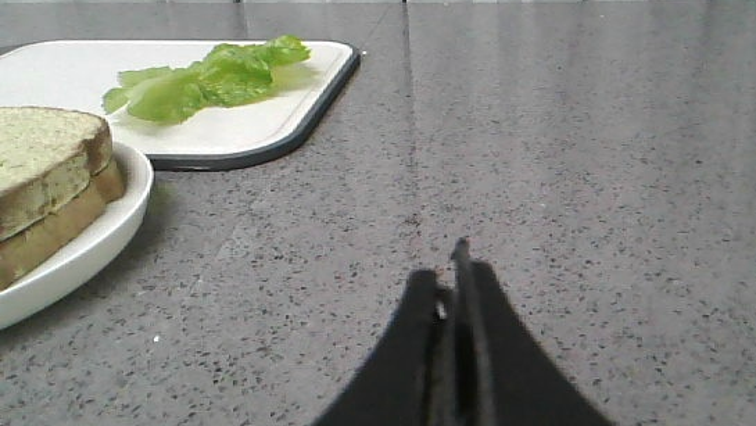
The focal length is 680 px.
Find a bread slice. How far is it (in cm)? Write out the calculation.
Location: (35, 244)
Edge pixels: (49, 214), (69, 241)
Apparent size = √((69 − 49)² + (241 − 214)²) = 34 px
True size ≈ 1.5 cm
Depth = focal length × true size ÷ apparent size = 680 × 1.5 ÷ 34 = 30.0 cm
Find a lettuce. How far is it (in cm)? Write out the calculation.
Location: (236, 75)
Edge pixels: (104, 110), (309, 53)
Apparent size = √((309 − 104)² + (110 − 53)²) = 213 px
True size ≈ 13.9 cm
Depth = focal length × true size ÷ apparent size = 680 × 13.9 ÷ 213 = 44.4 cm
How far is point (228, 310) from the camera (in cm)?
27.1
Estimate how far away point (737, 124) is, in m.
0.429
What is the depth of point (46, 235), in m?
0.301
